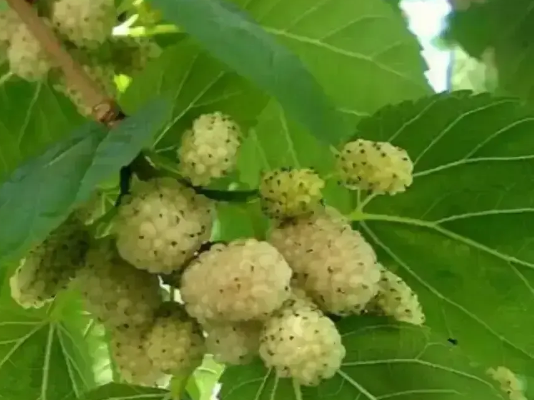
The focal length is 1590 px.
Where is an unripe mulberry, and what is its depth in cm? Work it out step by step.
Position in the image: (329, 260)
Edge pixels: (291, 221), (367, 302)
Size in the image = sqrt((367 - 291)**2 + (302 - 221)**2) = 111 px
Physical size ~ 2.0 cm
Depth = focal length * physical size / size in the image = 1590 * 2.0 / 111 = 28.6 cm
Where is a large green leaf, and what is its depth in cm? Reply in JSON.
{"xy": [34, 202], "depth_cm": 26.6}
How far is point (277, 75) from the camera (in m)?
0.271
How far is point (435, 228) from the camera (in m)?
0.318
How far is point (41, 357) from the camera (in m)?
0.352
